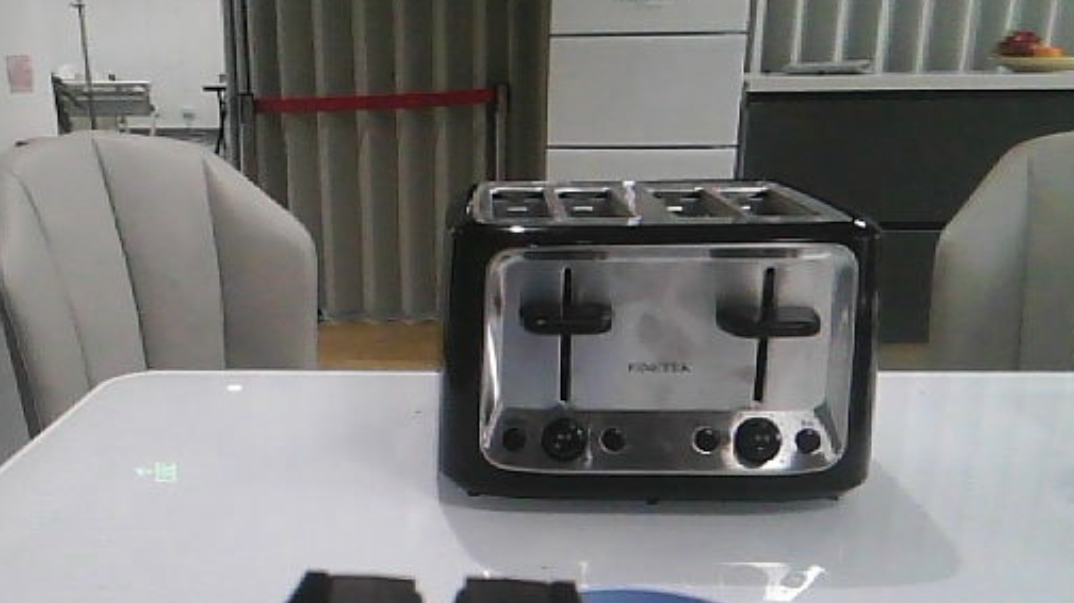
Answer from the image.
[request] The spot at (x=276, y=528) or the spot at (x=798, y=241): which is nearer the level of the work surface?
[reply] It's the spot at (x=276, y=528).
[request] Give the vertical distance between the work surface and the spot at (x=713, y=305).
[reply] It's 127 mm up.
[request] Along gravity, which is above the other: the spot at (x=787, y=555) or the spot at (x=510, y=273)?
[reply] The spot at (x=510, y=273) is higher.
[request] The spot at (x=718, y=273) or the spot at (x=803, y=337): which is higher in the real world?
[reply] The spot at (x=718, y=273) is higher.
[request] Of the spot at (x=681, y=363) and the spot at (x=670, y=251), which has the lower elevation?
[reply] The spot at (x=681, y=363) is lower.
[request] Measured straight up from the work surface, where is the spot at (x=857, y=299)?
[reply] It's 131 mm up.
